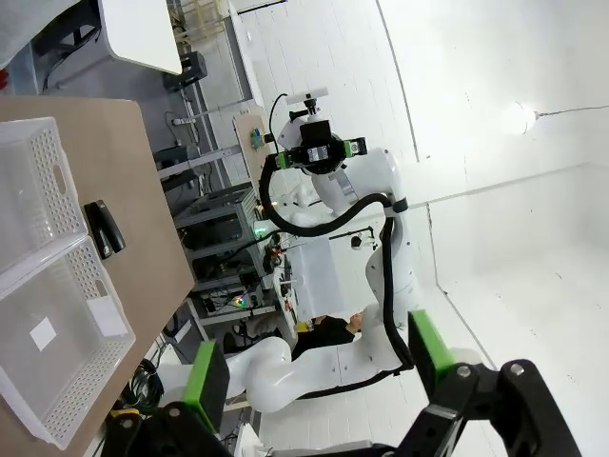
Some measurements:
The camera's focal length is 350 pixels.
In terms of depth, which comes first from the camera: the spot at 162,370 or the stapler @ 103,228?
Answer: the stapler @ 103,228
Give me the depth of the spot at 522,53.
Answer: around 11.1ft
At what distance from the camera does the spot at 360,127 appear?
Answer: around 13.0ft
The spot at 491,329 — depth?
Answer: around 11.2ft
